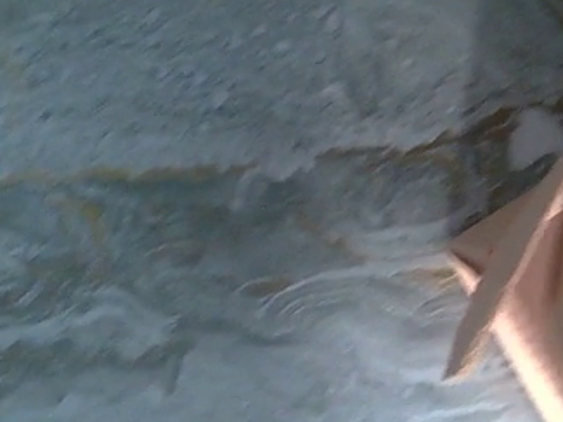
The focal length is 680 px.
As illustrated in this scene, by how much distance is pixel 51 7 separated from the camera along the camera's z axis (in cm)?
18.6

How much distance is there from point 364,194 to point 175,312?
0.213 ft

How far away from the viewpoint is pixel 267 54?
0.19 meters

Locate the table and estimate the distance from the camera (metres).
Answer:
[142, 82], 0.191 metres

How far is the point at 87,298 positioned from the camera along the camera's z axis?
198 millimetres

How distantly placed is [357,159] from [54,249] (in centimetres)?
8.9

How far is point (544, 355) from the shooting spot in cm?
17.2

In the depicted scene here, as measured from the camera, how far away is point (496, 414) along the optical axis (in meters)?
0.22

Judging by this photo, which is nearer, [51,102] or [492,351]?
[51,102]

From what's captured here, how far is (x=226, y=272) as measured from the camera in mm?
200

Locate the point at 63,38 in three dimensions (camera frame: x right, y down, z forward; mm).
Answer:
(-57, -45, 187)

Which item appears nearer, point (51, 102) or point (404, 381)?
point (51, 102)

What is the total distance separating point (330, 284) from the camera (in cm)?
20.4

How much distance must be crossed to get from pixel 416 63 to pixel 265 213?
0.06m

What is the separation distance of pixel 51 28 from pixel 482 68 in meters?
0.12

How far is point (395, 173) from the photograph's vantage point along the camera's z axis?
201 mm

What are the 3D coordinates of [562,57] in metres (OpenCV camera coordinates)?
(0.085, -0.047, 0.200)
